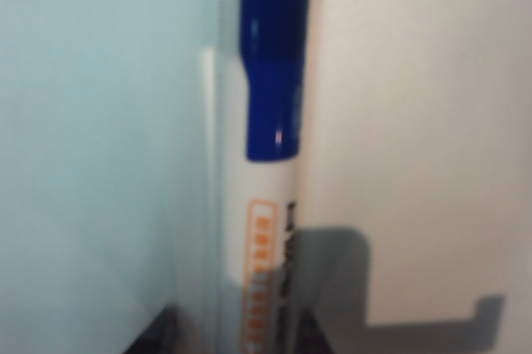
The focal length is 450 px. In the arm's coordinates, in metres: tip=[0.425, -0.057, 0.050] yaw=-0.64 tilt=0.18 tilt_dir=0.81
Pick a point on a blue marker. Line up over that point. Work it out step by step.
Blue marker: at (266, 156)
Going straight down, the gripper lands at: (235, 327)
Offset right in the picture ≈ 0.006 m
Offset up in the picture ≈ 0.039 m
Picture right, in the arm's axes = (cos(yaw), sin(yaw)) = (cos(-0.64), sin(-0.64)) = (0.802, -0.597)
Picture up, in the arm's axes = (-sin(yaw), cos(yaw)) = (0.597, 0.802)
Move = offset right * picture right + offset up * picture up = 0.006 * (0.802, -0.597) + 0.039 * (0.597, 0.802) = (0.028, 0.028) m
New position = tip + move = (0.425, -0.057) + (0.028, 0.028) = (0.453, -0.029) m
Distance to move = sqrt(0.028^2 + 0.028^2) = 0.040 m
Already lined up (within 0.02 m)? 0.040 >= 0.02, so no
